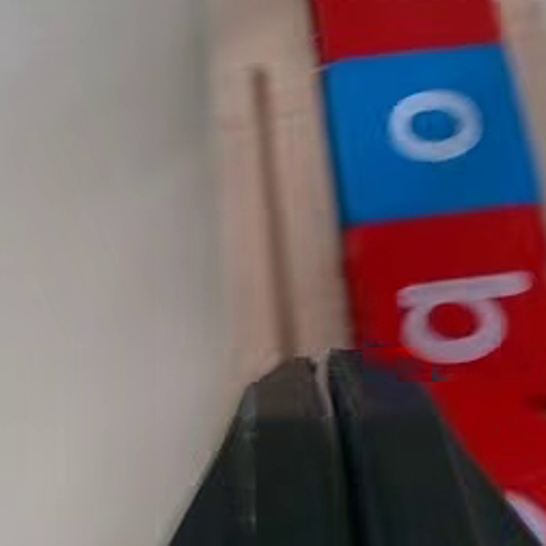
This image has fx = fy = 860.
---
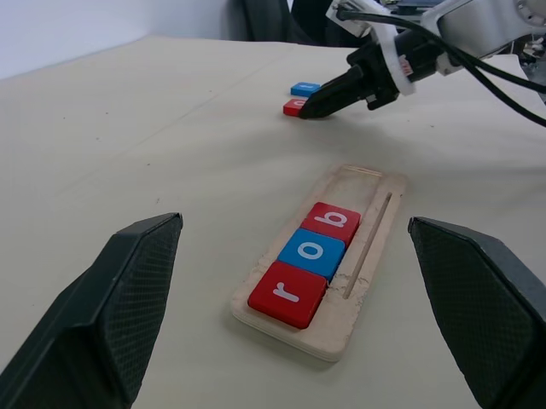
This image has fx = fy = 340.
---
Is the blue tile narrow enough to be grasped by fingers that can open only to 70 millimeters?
Yes
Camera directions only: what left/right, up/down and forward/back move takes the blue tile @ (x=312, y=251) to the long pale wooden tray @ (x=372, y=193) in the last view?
52 millimeters right, 34 millimeters up, 60 millimeters forward
